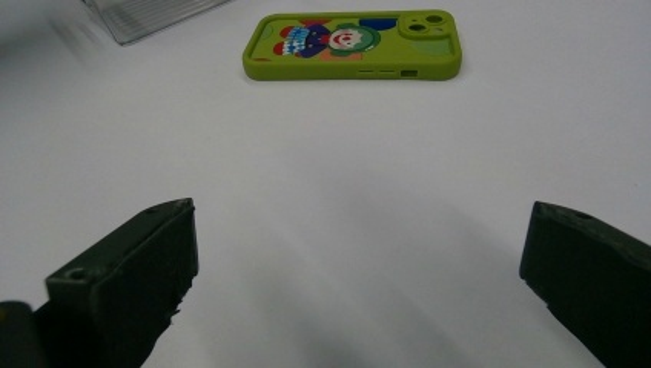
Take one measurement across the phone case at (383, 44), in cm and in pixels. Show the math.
Real span ≈ 14.8 cm
Edges: (249, 44), (458, 44)
Span in the image = 458 - 249 = 209 px
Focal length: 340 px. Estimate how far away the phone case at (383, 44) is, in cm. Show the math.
Distance = focal length · real span / span in the image = 340 · 14.8 / 209 = 24.1 cm
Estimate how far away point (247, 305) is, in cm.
13.9
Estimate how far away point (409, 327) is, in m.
0.127
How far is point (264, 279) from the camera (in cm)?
14.5
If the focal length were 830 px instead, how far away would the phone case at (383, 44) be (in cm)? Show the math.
Distance = focal length · real span / span in the image = 830 · 14.8 / 209 = 58.8 cm
